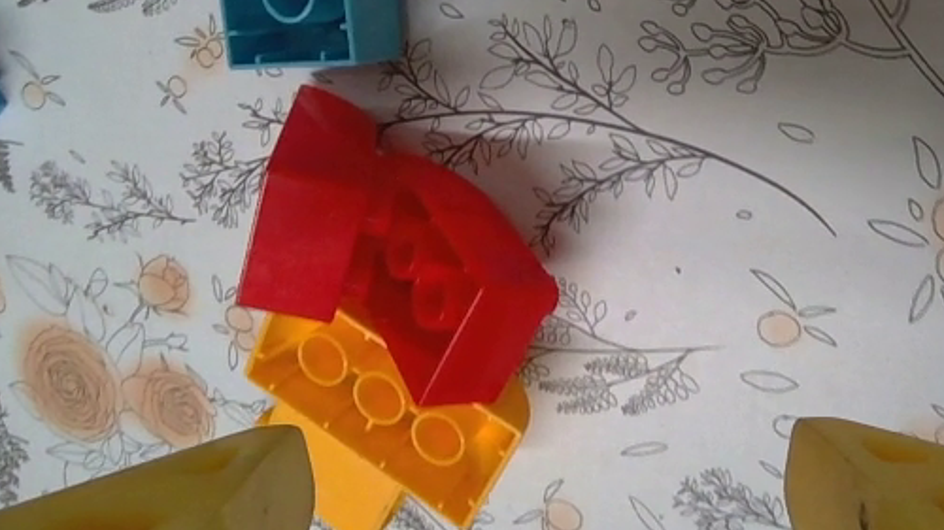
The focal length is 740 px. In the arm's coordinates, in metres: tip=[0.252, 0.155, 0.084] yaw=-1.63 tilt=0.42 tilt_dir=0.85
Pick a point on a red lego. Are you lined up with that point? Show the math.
Red lego: at (386, 236)
Where the gripper would land: (656, 279)
Error right in the picture ~ -0.055 m
Error up in the picture ~ 0.010 m
Picture right, in the arm's axes = (cos(yaw), sin(yaw)) = (cos(-1.63), sin(-1.63)) = (-0.059, -0.998)
Picture up, in the arm's axes = (-sin(yaw), cos(yaw)) = (0.998, -0.059)
Move = error right * picture right + error up * picture up = -0.055 * (-0.059, -0.998) + 0.010 * (0.998, -0.059) = (0.013, 0.054) m
Goal = tip + move = (0.252, 0.155) + (0.013, 0.054) = (0.265, 0.209) m
Length of the move = sqrt(0.013**2 + 0.054**2) = 0.056 m
Lined up (within 0.02 m)? 0.056 >= 0.02, so no
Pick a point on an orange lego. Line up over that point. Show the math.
Orange lego: at (331, 372)
Where the gripper would land: (656, 279)
Error right in the picture ~ -0.070 m
Error up in the picture ~ -0.022 m
Picture right, in the arm's axes = (cos(yaw), sin(yaw)) = (cos(-1.63), sin(-1.63)) = (-0.059, -0.998)
Picture up, in the arm's axes = (-sin(yaw), cos(yaw)) = (0.998, -0.059)
Move = error right * picture right + error up * picture up = -0.070 * (-0.059, -0.998) + (-0.022) * (0.998, -0.059) = (-0.018, 0.071) m
Goal = tip + move = (0.252, 0.155) + (-0.018, 0.071) = (0.234, 0.226) m
Length of the move = sqrt((-0.018)**2 + 0.071**2) = 0.073 m
Lined up before moving (within 0.02 m)? 0.073 >= 0.02, so no
